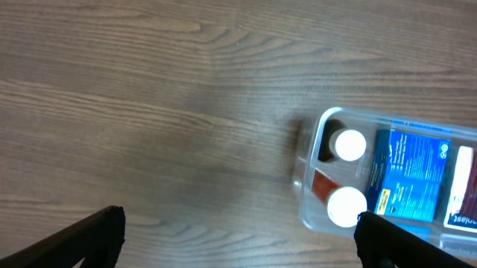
**Question:** How far is the container located at [348, 172] from the end effector fingertips? Reply in plain English.
**Answer:** That's about 29.4cm.

